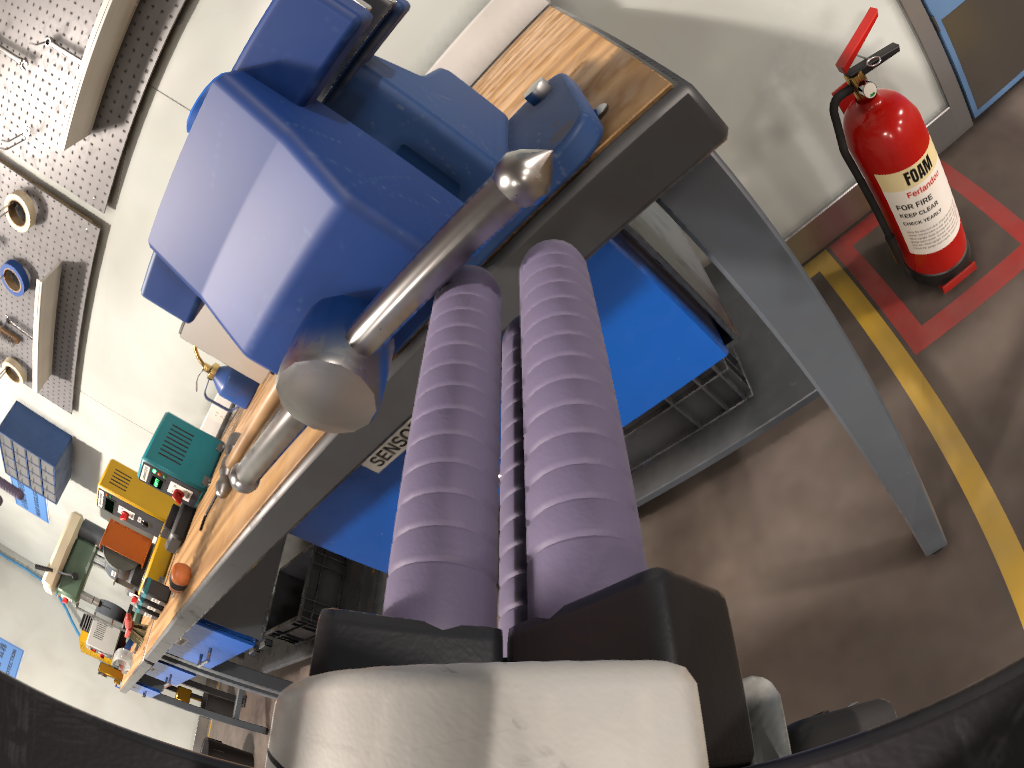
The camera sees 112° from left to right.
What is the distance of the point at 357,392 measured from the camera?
0.13 m

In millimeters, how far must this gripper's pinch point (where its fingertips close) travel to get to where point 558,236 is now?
94

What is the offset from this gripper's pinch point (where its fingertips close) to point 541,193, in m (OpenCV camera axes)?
(0.004, -0.013, -0.038)

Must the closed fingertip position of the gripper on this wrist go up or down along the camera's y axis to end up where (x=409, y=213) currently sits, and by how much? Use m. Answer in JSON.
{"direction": "up", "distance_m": 0.023}

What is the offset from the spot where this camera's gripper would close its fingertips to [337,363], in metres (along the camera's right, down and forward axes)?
(-0.045, 0.021, -0.014)

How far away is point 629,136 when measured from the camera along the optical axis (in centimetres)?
19.1

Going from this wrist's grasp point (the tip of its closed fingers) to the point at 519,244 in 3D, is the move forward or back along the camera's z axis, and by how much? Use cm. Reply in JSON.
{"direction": "forward", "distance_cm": 8.7}

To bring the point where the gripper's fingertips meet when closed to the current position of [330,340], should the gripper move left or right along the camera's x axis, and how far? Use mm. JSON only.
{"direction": "left", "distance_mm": 48}

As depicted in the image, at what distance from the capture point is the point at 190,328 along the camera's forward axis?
2.428 ft

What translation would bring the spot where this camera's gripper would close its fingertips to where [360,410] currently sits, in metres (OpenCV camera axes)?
(-0.042, 0.033, -0.004)

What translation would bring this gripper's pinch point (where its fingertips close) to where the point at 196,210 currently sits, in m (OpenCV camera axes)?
(-0.103, -0.030, 0.002)

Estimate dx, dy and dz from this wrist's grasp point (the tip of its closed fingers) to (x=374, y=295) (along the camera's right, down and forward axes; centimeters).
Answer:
(-4.1, 0.0, 0.8)

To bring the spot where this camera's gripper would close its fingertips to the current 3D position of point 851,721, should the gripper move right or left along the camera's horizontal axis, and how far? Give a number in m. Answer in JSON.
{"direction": "right", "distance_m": 0.046}

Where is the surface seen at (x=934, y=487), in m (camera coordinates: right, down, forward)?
(0.672, 0.165, 0.629)

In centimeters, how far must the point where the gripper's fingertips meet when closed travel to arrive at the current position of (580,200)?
9.2

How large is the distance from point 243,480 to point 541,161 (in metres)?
0.15

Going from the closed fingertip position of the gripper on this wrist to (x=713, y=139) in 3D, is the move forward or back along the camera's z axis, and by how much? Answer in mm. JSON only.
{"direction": "forward", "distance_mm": 49}

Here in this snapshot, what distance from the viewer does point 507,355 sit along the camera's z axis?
131 mm
